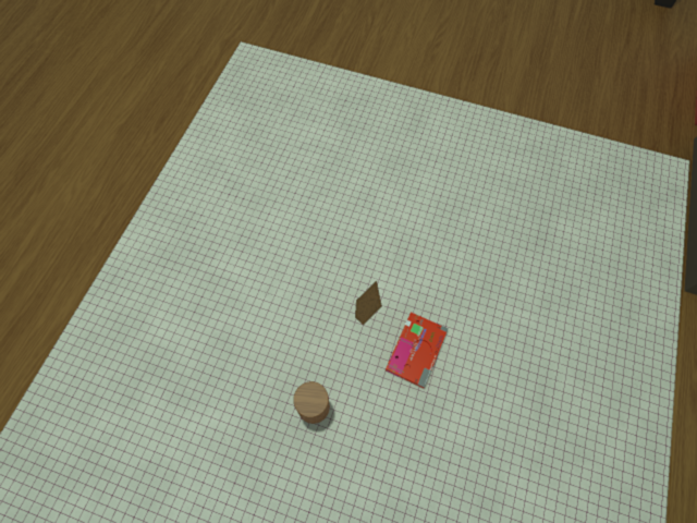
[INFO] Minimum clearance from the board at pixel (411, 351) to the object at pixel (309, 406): 3 in
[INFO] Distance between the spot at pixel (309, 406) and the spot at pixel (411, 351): 7 in
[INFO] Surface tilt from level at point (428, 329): 0°
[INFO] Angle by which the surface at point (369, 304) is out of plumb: 13°
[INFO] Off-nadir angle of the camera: 25°
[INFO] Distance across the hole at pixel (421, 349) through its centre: 1 in
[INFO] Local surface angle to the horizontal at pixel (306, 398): 0°
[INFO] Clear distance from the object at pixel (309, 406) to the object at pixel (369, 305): 4 in
